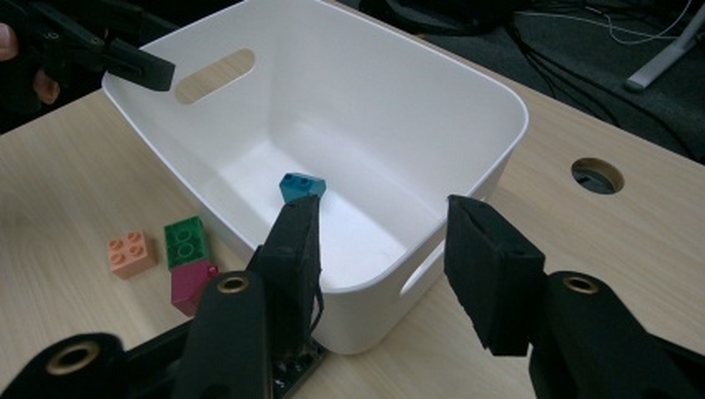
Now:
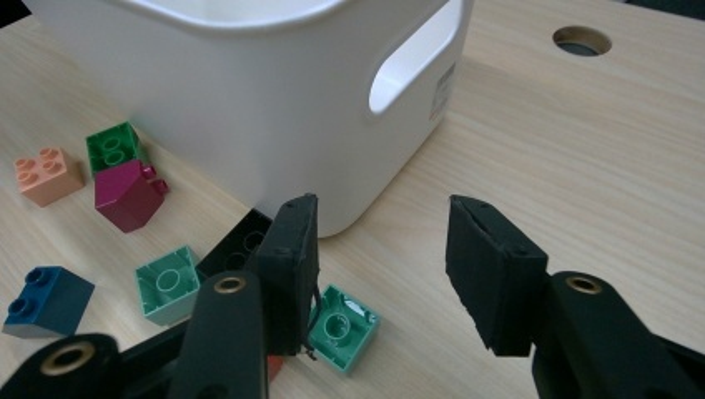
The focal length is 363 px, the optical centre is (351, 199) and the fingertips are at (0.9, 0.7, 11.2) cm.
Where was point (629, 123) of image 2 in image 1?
[626, 273]
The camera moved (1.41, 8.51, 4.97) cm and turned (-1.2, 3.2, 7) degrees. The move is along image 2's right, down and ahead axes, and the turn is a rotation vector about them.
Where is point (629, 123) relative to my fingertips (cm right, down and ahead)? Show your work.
Match in image 1: (626, 273)
Lens distortion: small
With the camera's turn undone = (626, 273) rotated by (1.2, -3.2, -7) degrees = (601, 231)
Shift in y = 231 - 123 = 108 px
Pixels from centre = 231 - 199 = 32 px
Depth = (focal length * move down - pixels from centre * move ahead) / shift = (363 * 8.51 - 32 * 4.97) / 108 = (3089.13 - 159.04) / 108 = 2930.09 / 108 = 27.1 cm
Right of the camera: about 21.0 cm
Down from the camera: about -5.7 cm
Offset = (right, down, depth) - fingertips = (21.0, -5.7, 27.1) - (0.9, 0.7, 11.2) = (20.1, -6.4, 15.9) cm
Between the fingers? no
